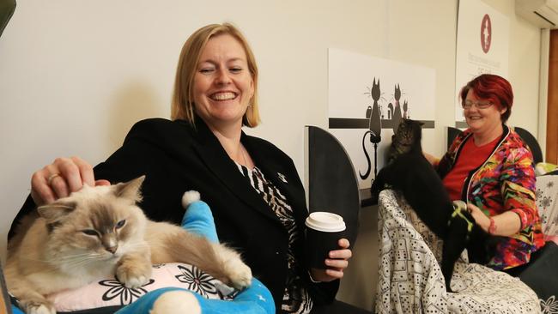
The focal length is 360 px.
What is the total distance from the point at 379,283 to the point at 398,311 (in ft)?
0.40

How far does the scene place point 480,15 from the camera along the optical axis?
9.34ft

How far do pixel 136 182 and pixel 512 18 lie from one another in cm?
400

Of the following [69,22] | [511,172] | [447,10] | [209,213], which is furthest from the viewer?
[447,10]

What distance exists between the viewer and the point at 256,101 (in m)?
1.20

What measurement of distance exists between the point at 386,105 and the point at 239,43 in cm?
129

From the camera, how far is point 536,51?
13.4 ft

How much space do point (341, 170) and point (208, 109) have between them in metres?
0.73

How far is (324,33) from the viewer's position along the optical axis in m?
1.70

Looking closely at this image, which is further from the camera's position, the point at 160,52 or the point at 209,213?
the point at 160,52

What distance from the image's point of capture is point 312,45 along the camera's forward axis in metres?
1.64

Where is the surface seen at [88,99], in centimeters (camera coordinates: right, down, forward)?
(-51, -15, 98)

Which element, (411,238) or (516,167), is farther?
(516,167)

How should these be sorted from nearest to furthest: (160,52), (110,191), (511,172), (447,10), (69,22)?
(110,191), (69,22), (160,52), (511,172), (447,10)

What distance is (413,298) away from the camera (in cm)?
129

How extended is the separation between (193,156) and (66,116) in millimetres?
382

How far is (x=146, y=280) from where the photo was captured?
1.51ft

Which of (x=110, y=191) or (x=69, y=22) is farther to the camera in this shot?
(x=69, y=22)

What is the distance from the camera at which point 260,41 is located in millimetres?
1426

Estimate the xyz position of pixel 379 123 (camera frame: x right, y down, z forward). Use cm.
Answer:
(57, -19, 204)

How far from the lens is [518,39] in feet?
11.9

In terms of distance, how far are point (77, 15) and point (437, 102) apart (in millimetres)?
2269

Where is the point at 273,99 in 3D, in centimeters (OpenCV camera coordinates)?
(-2, -23, 150)
